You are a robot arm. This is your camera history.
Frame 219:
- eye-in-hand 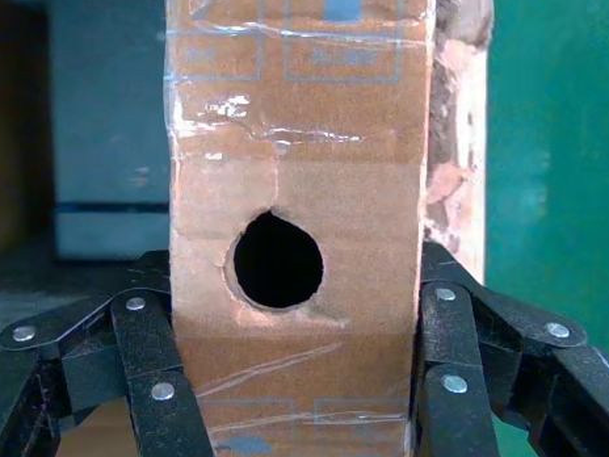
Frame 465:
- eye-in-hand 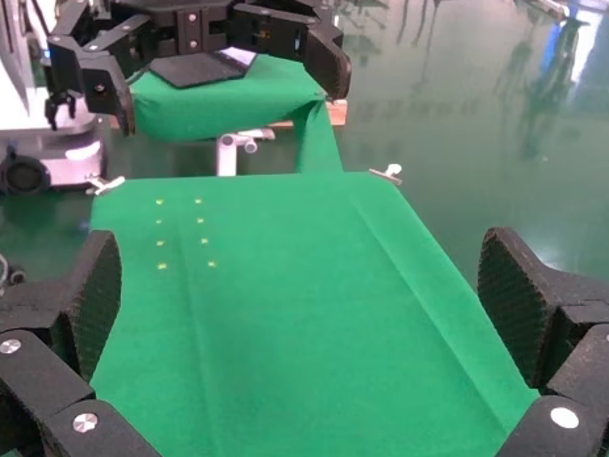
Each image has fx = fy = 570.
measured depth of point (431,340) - 727mm
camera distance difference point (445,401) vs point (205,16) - 347mm
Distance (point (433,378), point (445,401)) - 32mm
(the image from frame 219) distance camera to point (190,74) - 103mm
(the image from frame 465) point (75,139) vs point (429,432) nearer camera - Point (429,432)
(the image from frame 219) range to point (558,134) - 407mm
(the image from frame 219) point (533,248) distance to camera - 427mm
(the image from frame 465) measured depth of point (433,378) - 676mm
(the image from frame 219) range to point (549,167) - 412mm
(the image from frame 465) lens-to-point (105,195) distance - 992mm
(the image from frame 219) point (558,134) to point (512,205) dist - 57mm
